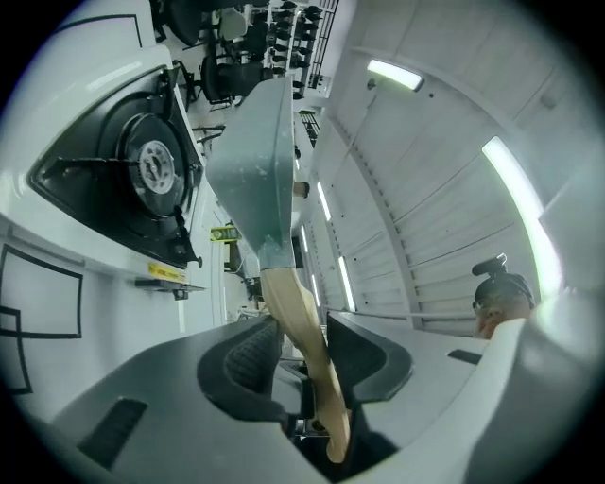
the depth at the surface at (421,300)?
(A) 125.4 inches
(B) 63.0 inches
(B)
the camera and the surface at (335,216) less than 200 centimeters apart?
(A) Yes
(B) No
(B)
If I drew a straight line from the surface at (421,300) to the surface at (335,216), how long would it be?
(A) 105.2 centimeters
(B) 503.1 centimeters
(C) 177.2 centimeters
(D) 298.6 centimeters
(D)
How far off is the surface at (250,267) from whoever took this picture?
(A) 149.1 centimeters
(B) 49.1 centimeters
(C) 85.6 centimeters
(A)
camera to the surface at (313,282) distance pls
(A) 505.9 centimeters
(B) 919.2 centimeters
(A)
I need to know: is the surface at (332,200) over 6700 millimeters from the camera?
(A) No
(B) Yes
(A)
